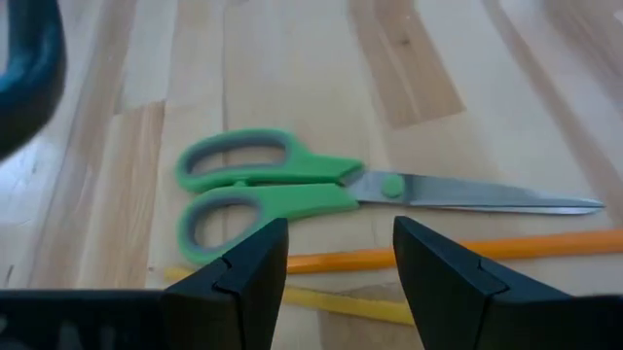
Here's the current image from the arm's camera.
> sideways offset the green-handled scissors at 291,185 vs gripper
Left by 2.2 centimeters.
> Distance the end effector must still advance to come level with the green-handled scissors at 291,185?
About 5.4 centimeters.
